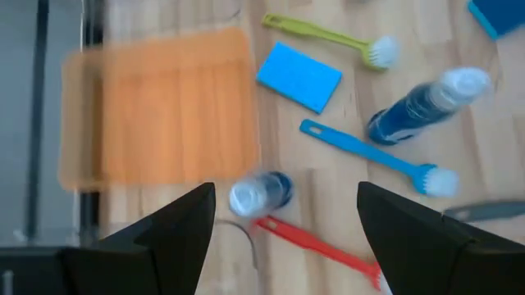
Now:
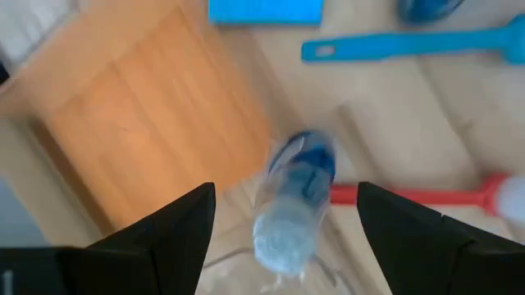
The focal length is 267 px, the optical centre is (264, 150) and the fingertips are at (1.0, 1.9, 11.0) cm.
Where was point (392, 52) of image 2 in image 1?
[355, 150]
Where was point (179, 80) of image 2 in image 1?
[215, 101]
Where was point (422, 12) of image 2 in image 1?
[376, 134]
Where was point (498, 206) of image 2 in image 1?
[379, 282]
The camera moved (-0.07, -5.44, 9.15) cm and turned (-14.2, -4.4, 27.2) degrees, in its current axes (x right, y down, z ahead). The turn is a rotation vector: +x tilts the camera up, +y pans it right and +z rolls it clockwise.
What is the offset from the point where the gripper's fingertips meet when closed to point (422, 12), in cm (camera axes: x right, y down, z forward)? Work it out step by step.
Same point in image 1: (376, 134)
Lens distortion: small
Without the rotation = (376, 134) rotated by (14.2, 4.4, -27.2) degrees = (371, 4)
Disparity in x = 371 - 422 = -51 px
Pixels from centre = 371 - 264 = 107 px
Depth = (focal length * move right - pixels from centre * move ahead) / disparity = (267 * (-0.07) - 107 * 9.15) / (-51) = (-18.69 - 979.05) / (-51) = -997.74 / (-51) = 19.6 cm
Right of the camera ≈ 11.8 cm
Down from the camera ≈ -10.3 cm
Offset = (right, down, depth) - fingertips = (11.8, -10.3, 19.6) - (1.0, 1.9, 11.0) = (10.8, -12.2, 8.6) cm
Between the fingers? no
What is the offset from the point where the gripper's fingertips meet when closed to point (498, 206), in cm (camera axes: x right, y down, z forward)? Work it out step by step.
Same point in image 1: (379, 282)
Lens distortion: small
Without the rotation = (379, 282) rotated by (14.2, 4.4, -27.2) degrees = (428, 145)
Disparity in x = 428 - 498 = -70 px
Pixels from centre = 428 - 264 = 164 px
Depth = (focal length * move right - pixels from centre * move ahead) / disparity = (267 * (-0.07) - 164 * 9.15) / (-70) = (-18.69 - 1500.6) / (-70) = -1519.29 / (-70) = 21.7 cm
Right of the camera ≈ 19.3 cm
Down from the camera ≈ 4.7 cm
Offset = (right, down, depth) - fingertips = (19.3, 4.7, 21.7) - (1.0, 1.9, 11.0) = (18.3, 2.8, 10.7) cm
Between the fingers? no
